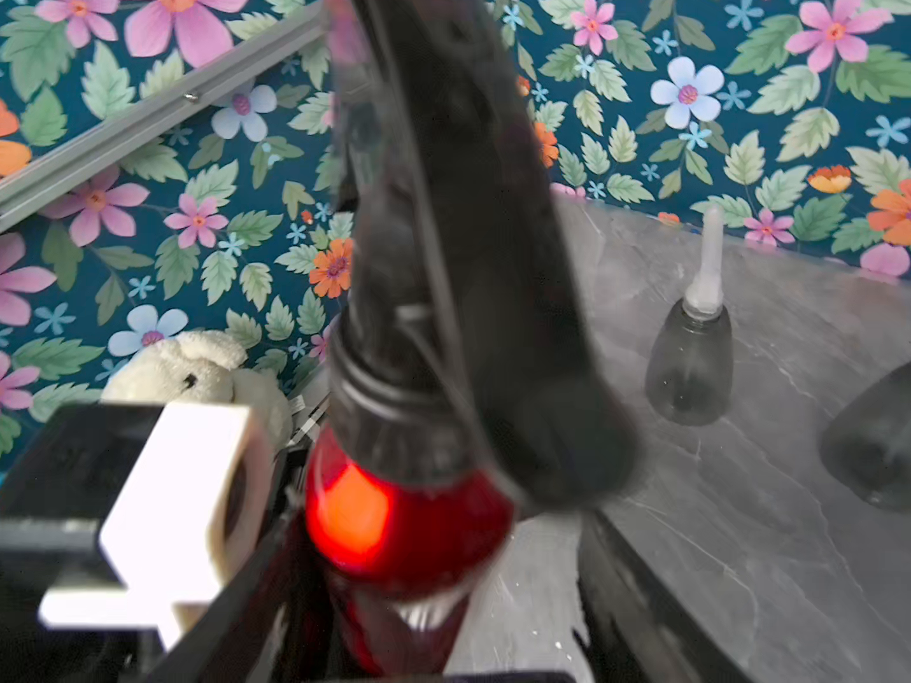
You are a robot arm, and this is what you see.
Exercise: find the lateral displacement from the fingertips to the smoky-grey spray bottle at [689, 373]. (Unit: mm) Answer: right by 254mm
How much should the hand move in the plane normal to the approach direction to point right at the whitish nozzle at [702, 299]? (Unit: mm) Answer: right by 234mm, then down by 86mm
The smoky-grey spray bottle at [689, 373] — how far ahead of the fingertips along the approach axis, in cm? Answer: 28.9cm
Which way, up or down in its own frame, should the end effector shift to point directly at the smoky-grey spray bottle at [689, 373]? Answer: down
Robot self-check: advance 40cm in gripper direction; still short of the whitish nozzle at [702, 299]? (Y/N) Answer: N
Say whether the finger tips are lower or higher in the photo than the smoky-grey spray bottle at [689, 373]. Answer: lower
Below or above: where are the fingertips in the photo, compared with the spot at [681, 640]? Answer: above
